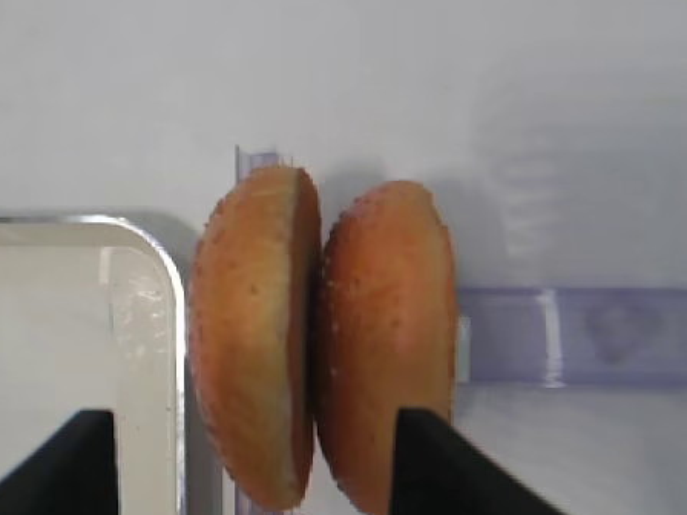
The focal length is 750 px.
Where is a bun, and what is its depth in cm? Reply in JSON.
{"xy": [253, 278], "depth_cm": 16.7}
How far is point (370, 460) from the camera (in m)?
0.182
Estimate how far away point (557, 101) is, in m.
0.250
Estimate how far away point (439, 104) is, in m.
0.257
